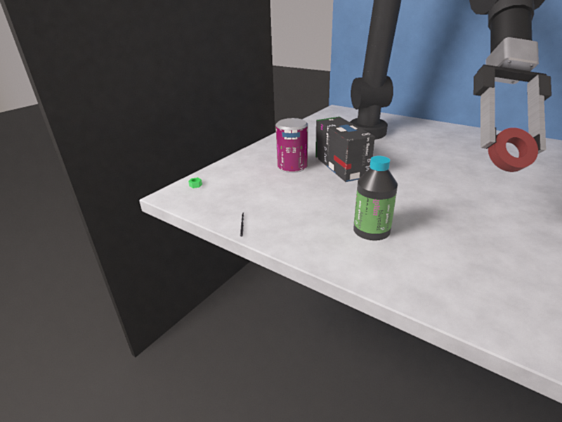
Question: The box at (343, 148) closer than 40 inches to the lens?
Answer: Yes.

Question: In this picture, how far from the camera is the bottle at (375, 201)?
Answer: 23.0 inches.

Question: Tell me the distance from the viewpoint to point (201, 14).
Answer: 43.3 inches.

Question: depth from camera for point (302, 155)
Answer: 33.1 inches.

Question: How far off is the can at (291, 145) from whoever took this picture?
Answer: 32.3 inches.

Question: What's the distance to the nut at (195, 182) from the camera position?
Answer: 31.5 inches.

